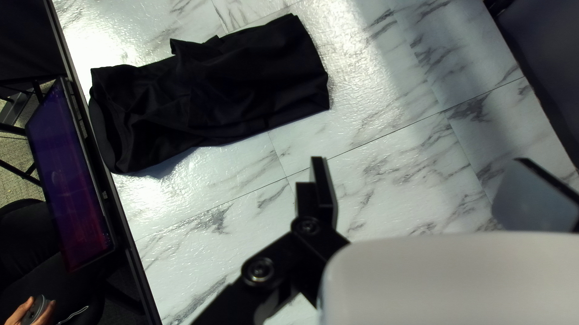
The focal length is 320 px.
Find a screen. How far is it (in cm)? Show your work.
Pixel: (69, 181)
Edges: (42, 103), (91, 260)
Span in pixels = sqrt((91 - 42)^2 + (260 - 103)^2) = 164 px
True span ≈ 33.6 cm
Depth = focal length * true span / span in pixels = 320 * 33.6 / 164 = 65.6 cm
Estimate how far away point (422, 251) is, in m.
0.08
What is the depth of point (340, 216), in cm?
56.4
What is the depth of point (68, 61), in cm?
63.8
